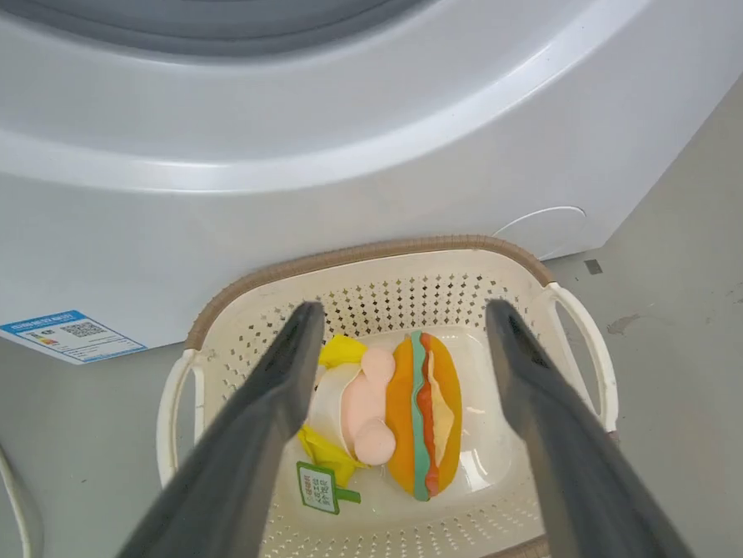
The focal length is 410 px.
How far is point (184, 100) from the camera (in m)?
0.220
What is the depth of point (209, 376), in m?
0.321
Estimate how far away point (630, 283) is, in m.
0.500
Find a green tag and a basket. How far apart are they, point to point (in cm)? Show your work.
Green tag: pixel (320, 493), depth ≈ 35.5 cm
Basket: pixel (323, 557), depth ≈ 30.8 cm
Difference across the image ≈ 3.0 cm
Depth difference = 35.5 - 30.8 = 4.7 cm
Straight-line distance = √(difference across the image² + depth difference²) = √(3.0² + 4.7²) = 5.6 cm
